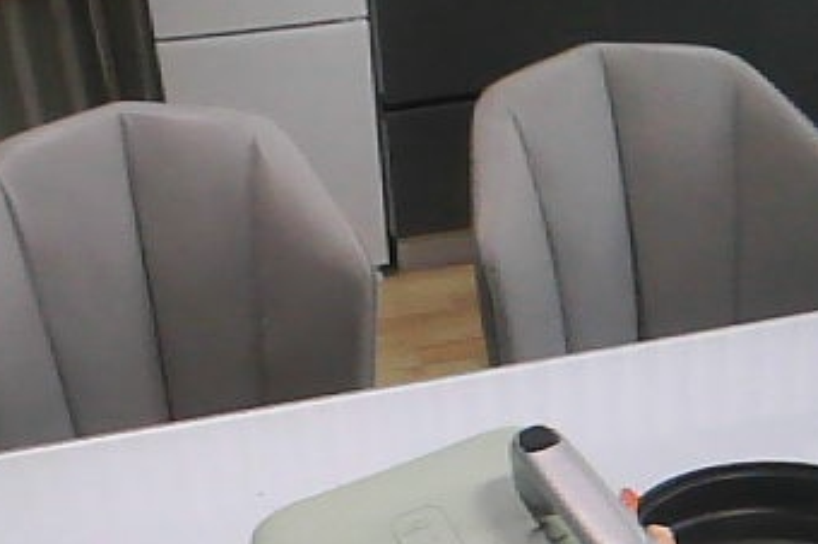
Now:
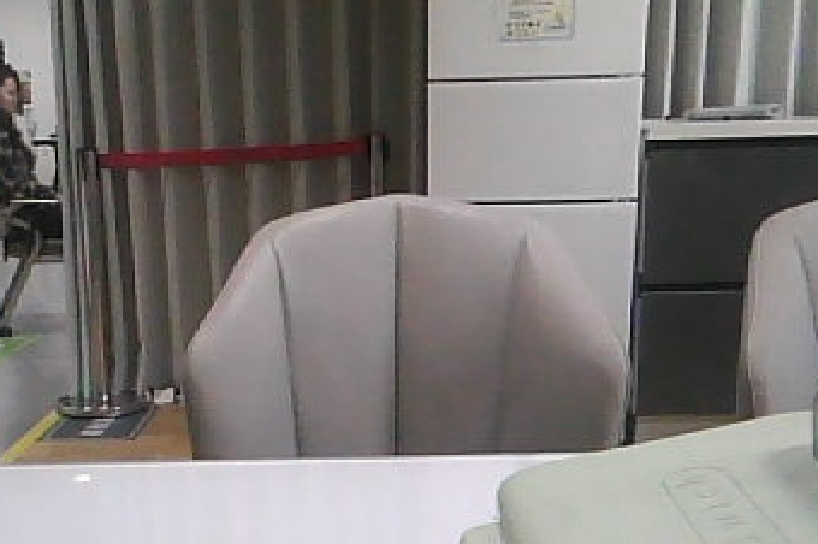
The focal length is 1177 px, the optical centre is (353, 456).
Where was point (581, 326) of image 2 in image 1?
[321, 229]
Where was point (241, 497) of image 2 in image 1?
[12, 503]
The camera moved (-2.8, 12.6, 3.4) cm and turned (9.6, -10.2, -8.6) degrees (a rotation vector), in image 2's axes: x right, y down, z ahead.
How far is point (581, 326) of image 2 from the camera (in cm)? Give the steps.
In image 1: (321, 229)
Lens distortion: small
With the camera's turn undone = (321, 229) rotated by (-9.6, 10.2, 8.6) degrees = (550, 441)
Parallax in y = 441 - 326 = 115 px
Pixels from centre = 441 - 456 = -15 px
Depth = (focal length · move down - pixels from centre · move ahead) / parallax = (1177 · 12.6 - (-15) · 3.4) / 115 = (14830.2 - (-51)) / 115 = 14881.2 / 115 = 129.4 cm
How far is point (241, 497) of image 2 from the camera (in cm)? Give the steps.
In image 1: (12, 503)
Lens distortion: small
With the camera's turn undone = (12, 503) rotated by (-9.6, 10.2, 8.6) degrees = (208, 663)
Parallax in y = 663 - 497 = 166 px
Pixels from centre = 663 - 456 = 207 px
Depth = (focal length · move down - pixels from centre · move ahead) / parallax = (1177 · 12.6 - 207 · 3.4) / 166 = (14830.2 - 703.8) / 166 = 14126.4 / 166 = 85.1 cm
